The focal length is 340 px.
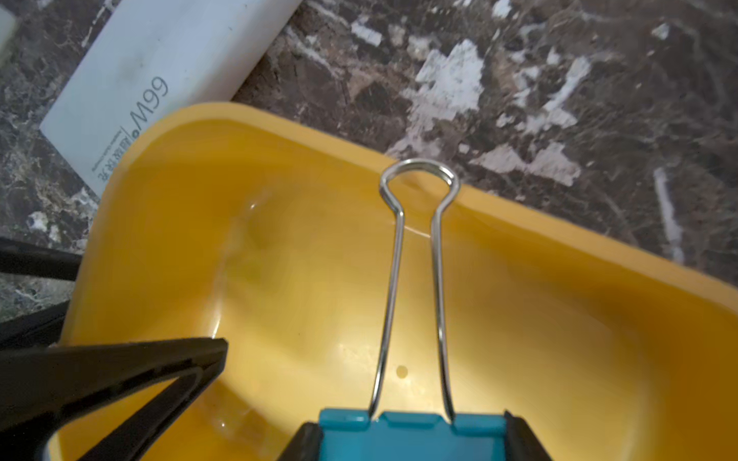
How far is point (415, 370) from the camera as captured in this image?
0.549 feet

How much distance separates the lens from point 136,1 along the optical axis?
189 millimetres

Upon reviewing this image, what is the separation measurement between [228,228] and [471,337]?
0.136 m

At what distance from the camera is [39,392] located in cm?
7.7

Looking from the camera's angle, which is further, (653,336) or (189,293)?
(189,293)

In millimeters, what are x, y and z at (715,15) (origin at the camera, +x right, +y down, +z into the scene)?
(152, -88, 139)

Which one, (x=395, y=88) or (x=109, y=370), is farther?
(x=395, y=88)

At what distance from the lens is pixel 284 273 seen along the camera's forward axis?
0.619 feet

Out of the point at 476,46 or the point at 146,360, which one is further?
the point at 476,46

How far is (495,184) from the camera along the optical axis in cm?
16.3

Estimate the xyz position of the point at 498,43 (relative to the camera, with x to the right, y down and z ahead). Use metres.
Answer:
(0.064, -0.085, 0.165)

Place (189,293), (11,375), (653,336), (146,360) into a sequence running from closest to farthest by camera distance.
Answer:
(11,375) → (146,360) → (653,336) → (189,293)

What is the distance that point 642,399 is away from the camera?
13.8 centimetres

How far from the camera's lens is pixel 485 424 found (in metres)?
0.075

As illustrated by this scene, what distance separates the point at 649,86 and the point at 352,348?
0.182 m

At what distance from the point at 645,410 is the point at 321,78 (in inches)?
8.51

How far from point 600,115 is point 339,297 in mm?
150

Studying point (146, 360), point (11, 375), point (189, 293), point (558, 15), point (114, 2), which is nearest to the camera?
point (11, 375)

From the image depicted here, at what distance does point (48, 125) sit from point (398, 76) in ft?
0.605

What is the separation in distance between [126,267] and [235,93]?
0.321 feet

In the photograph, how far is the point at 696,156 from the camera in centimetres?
13.9

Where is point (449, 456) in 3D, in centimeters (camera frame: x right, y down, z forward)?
(1.7, 4.5, 7.1)

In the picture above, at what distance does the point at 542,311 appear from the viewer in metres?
0.152
